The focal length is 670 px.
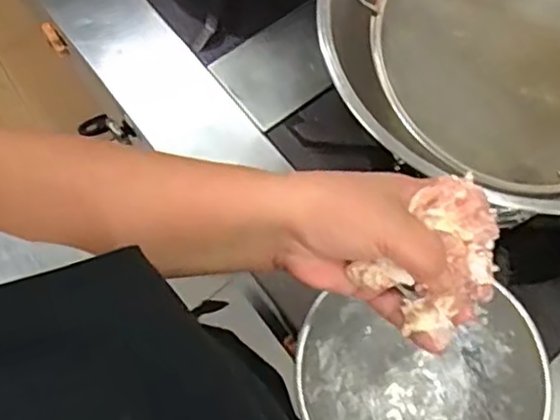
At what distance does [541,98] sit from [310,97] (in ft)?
0.682

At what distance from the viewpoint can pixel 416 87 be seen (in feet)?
1.844

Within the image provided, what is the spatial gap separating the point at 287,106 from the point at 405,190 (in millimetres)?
259

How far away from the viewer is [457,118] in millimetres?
569

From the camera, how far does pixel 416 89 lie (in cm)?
56.1

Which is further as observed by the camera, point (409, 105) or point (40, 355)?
point (409, 105)

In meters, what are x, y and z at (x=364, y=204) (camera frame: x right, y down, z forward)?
(0.047, -0.005, 0.369)

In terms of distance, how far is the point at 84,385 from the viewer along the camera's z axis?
0.233 metres

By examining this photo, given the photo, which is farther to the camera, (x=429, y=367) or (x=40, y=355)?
(x=429, y=367)

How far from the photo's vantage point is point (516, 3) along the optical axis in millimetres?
593

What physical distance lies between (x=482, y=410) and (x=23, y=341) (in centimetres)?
38.4

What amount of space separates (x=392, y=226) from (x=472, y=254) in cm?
5.3

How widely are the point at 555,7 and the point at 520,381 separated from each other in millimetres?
332

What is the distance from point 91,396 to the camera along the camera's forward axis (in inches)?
9.13

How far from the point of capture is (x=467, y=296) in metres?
0.385

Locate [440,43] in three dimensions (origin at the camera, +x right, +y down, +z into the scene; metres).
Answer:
(0.142, -0.149, 0.575)

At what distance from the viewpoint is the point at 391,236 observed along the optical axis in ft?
1.197

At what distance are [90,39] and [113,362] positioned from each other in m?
0.534

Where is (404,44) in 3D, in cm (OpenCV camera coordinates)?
(10.8, -14.5, 56.3)

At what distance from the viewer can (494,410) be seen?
0.507 meters
